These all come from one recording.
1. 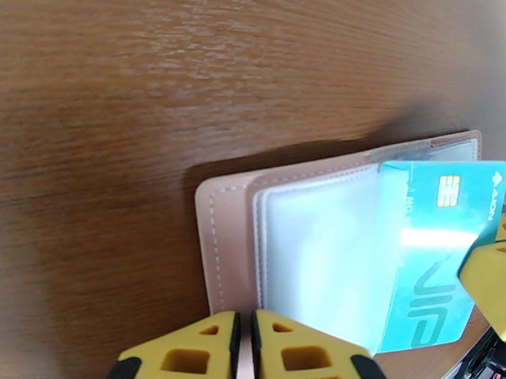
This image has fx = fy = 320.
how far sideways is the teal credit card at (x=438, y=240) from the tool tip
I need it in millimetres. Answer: 62 mm right
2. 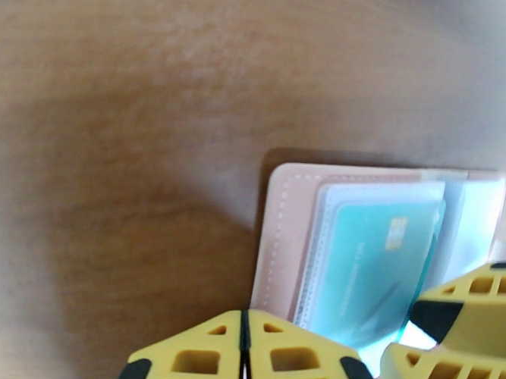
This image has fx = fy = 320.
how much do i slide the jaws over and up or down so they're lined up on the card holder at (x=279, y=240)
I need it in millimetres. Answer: 6 mm right and 26 mm up
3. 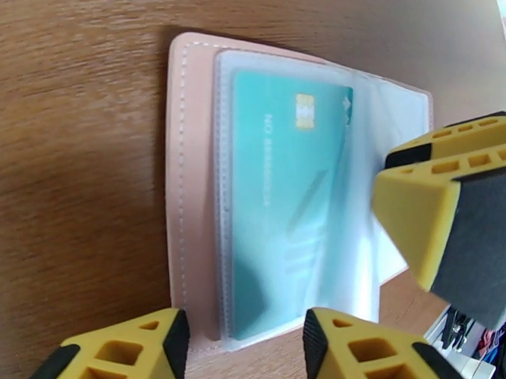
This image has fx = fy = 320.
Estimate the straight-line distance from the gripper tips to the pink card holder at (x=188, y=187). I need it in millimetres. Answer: 46 mm
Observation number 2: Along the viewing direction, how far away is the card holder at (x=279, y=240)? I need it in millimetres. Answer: 86 mm
